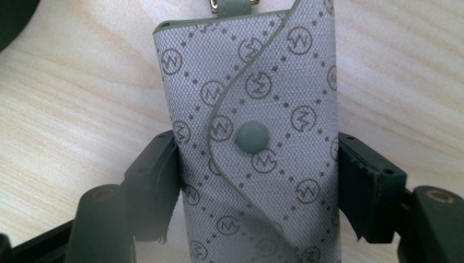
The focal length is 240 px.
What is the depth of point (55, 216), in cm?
12.9
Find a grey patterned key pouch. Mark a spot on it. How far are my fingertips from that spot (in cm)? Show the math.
Where the fingertips would meet: pixel (250, 145), depth ≈ 11.2 cm
Grey patterned key pouch: pixel (246, 65), depth ≈ 6.8 cm
Forward = object depth - fingertip depth = 6.8 - 11.2 = -4.4 cm
Right of the fingertips ≈ -0.5 cm
Down from the fingertips ≈ -2.5 cm
Distance = sqrt(forward^2 + right^2 + down^2) = sqrt((-4.4)^2 + (-0.5)^2 + (-2.5)^2) = 5.1 cm
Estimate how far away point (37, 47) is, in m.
0.11
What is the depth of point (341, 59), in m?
0.10
